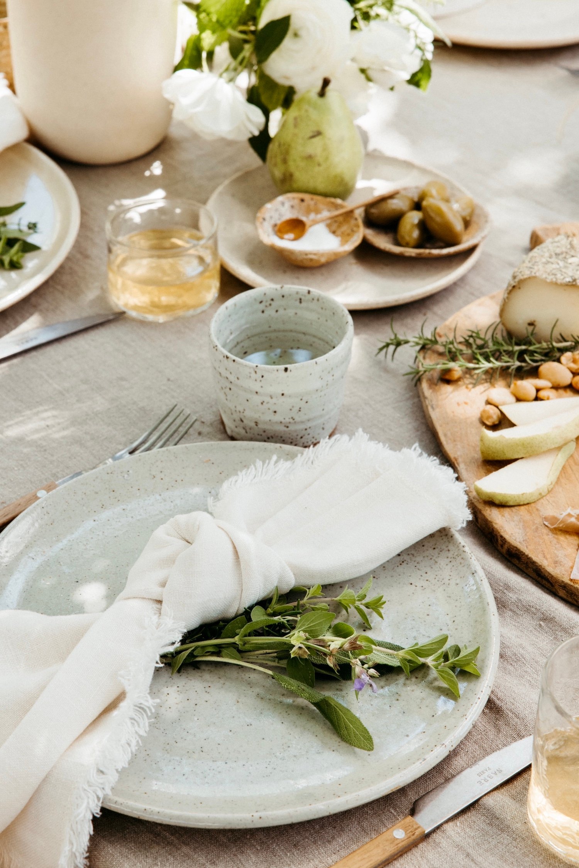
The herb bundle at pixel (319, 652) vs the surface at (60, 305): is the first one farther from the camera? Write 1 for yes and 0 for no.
0
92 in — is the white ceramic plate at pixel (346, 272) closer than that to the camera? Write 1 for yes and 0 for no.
1
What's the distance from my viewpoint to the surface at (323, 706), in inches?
Approximately 24.4 in
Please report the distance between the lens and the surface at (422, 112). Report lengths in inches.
Approximately 47.9 in
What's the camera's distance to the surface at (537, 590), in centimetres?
Approximately 72.6 cm
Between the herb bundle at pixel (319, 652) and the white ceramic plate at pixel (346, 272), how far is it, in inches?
Approximately 16.0 in
